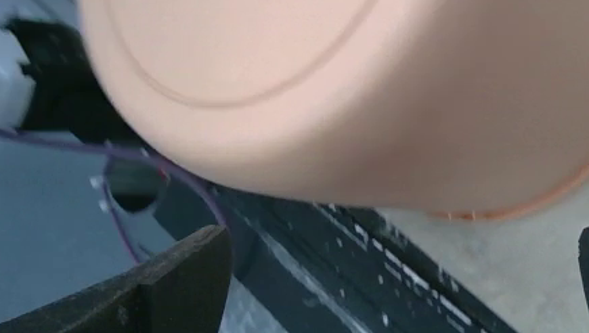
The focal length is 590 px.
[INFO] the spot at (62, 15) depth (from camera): 72.5cm
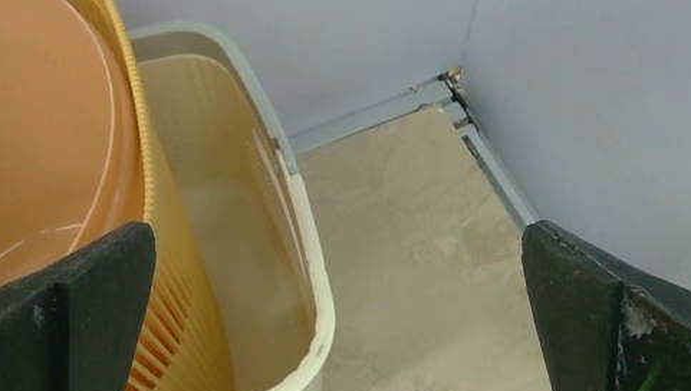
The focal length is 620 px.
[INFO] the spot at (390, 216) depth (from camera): 56.0cm
